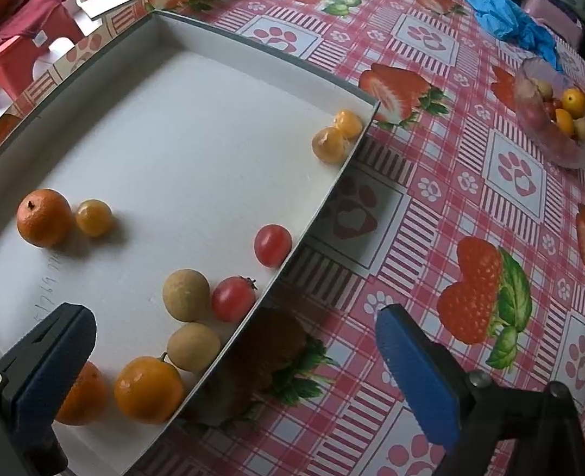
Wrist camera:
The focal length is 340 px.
From where this photo was taken, how far away is the point at (271, 458)? Give it in m.

0.161 meters

From where this photo was taken, how far away is the checked bench at (515, 255)? Give it in m.

0.222 meters

From where this photo was taken, how far away is the point at (352, 408)? Give it in m.

0.176 meters

From where this photo was taken, how far away is the white tray at (221, 37)? Give it in m.

0.229 meters

From where this photo was taken, how far away is the point at (168, 211)? Give it in m.

0.201 meters

From where this photo was taken, how far away is the mandarin at (43, 218)? Give it in m.

0.158 meters

dist the point at (168, 211) to the mandarin at (43, 218)? Give it in m.

0.081 meters

Find the real distance, not the image one, between the white tray at (221, 37) and the checked bench at (515, 255). Give it in m.

0.290 meters

